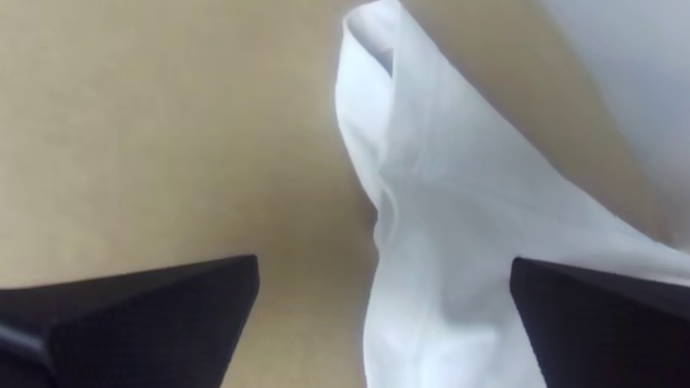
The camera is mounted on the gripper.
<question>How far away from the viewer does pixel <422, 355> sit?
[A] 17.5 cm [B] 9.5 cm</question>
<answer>[A]</answer>
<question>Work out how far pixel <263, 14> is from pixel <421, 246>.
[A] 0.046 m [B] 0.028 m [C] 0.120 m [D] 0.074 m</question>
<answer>[C]</answer>
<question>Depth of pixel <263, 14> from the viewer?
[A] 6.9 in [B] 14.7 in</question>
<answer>[A]</answer>
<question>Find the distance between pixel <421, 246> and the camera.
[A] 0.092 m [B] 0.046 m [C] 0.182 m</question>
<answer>[C]</answer>
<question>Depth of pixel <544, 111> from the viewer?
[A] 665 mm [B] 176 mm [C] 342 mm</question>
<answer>[C]</answer>
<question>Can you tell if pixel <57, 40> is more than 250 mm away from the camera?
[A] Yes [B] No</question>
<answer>[B]</answer>
